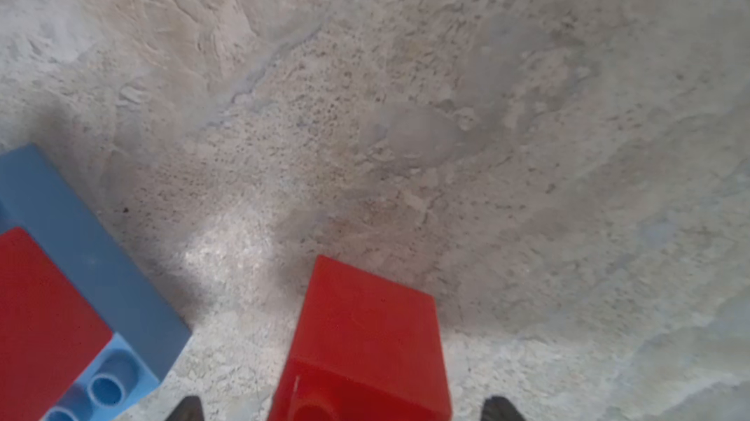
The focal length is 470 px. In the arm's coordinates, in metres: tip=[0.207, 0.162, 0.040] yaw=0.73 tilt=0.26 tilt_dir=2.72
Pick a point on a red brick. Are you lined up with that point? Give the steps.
Red brick: pixel (360, 401)
Going straight down, the gripper lands at: (348, 414)
Gap right in the picture ≈ 0.003 m
Gap up in the picture ≈ 0.009 m
Picture right, in the arm's axes = (cos(yaw), sin(yaw)) = (cos(0.73), sin(0.73)) = (0.745, 0.667)
Picture up, in the arm's axes = (-sin(yaw), cos(yaw)) = (-0.667, 0.745)
Move = gap right * picture right + gap up * picture up = 0.003 * (0.745, 0.667) + 0.009 * (-0.667, 0.745) = (-0.004, 0.009) m
New position = tip + move = (0.207, 0.162) + (-0.004, 0.009) = (0.203, 0.171) m
Length of the move = sqrt((-0.004)^2 + 0.009^2) = 0.010 m
Lined up (within 0.02 m)? 0.010 < 0.02, so yes
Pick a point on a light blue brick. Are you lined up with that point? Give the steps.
Light blue brick: pixel (100, 255)
Going straight down, the gripper lands at: (348, 414)
Gap right in the picture ≈ -0.065 m
Gap up in the picture ≈ 0.019 m
Picture right, in the arm's axes = (cos(yaw), sin(yaw)) = (cos(0.73), sin(0.73)) = (0.745, 0.667)
Picture up, in the arm's axes = (-sin(yaw), cos(yaw)) = (-0.667, 0.745)
Move = gap right * picture right + gap up * picture up = -0.065 * (0.745, 0.667) + 0.019 * (-0.667, 0.745) = (-0.061, -0.029) m
New position = tip + move = (0.207, 0.162) + (-0.061, -0.029) = (0.146, 0.133) m
Length of the move = sqrt((-0.061)^2 + (-0.029)^2) = 0.068 m
Lined up (within 0.02 m)? 0.068 >= 0.02, so no
